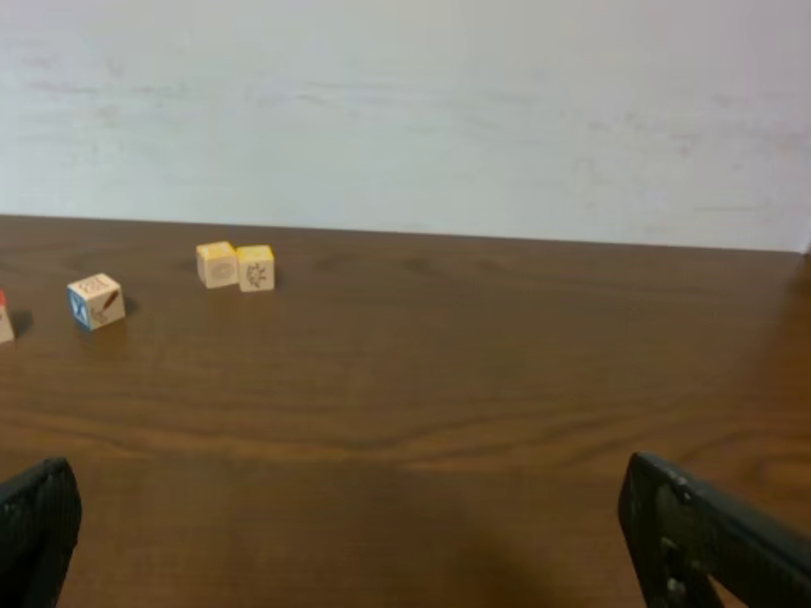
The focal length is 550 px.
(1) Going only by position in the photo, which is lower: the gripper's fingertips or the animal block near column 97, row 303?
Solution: In the photo, the gripper's fingertips appear lower than the animal block near column 97, row 303.
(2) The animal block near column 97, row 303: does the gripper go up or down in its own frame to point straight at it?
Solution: It's down in the gripper's frame.
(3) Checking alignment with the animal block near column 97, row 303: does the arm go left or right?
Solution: Easy: left.
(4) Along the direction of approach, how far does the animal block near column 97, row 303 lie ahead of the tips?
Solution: Approximately 30.1 cm.
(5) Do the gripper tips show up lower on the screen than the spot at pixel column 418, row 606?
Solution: No.
